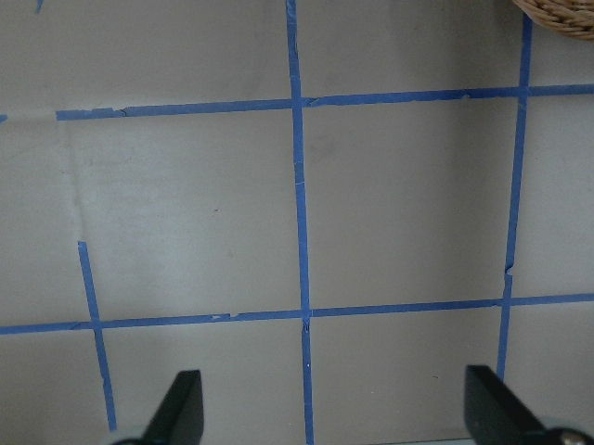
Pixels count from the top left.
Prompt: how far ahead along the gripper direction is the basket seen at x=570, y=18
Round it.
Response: 9 in

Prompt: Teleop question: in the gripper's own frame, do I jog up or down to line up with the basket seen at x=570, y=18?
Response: Up

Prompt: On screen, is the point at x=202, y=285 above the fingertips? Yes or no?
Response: Yes

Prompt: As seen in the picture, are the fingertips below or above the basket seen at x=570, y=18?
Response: Below

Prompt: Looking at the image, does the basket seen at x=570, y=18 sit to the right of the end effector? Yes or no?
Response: Yes

